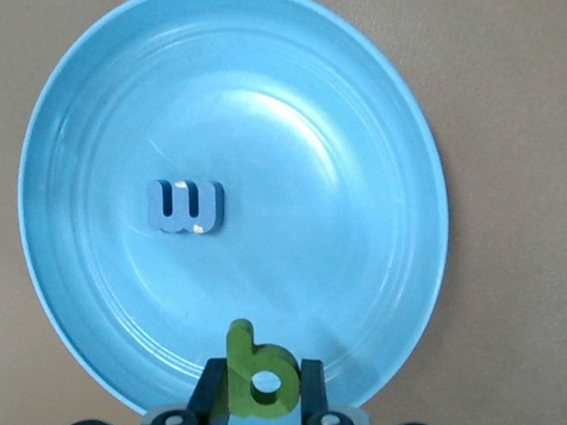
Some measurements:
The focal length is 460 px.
The distance of the blue plate near (231, 205) from the surface at (559, 366) is about 157 mm.
The distance of the surface at (459, 320) from the surface at (137, 72) is about 181 mm.
The distance of the surface at (122, 14) from the surface at (118, 25) is about 5 mm.
The distance of the surface at (54, 19) from the surface at (366, 288) is about 204 mm.
The blue plate near (231, 205) lies at roughly 213 mm from the camera.
